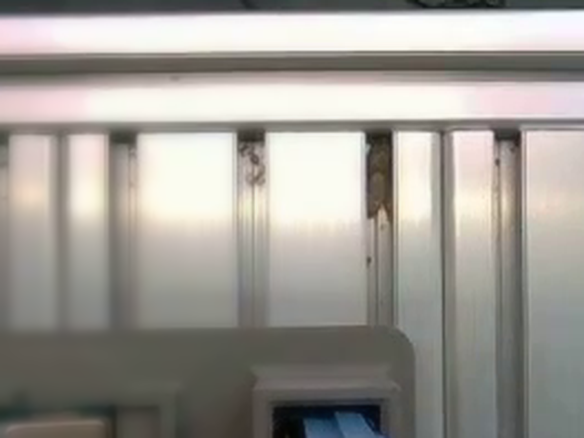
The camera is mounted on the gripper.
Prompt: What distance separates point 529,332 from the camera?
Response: roughly 10.7 inches

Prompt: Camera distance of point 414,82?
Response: roughly 11.0 inches

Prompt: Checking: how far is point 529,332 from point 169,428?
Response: roughly 4.5 inches

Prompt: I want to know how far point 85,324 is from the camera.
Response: roughly 10.7 inches

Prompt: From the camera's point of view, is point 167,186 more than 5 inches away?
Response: yes

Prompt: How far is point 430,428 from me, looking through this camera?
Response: roughly 10.6 inches

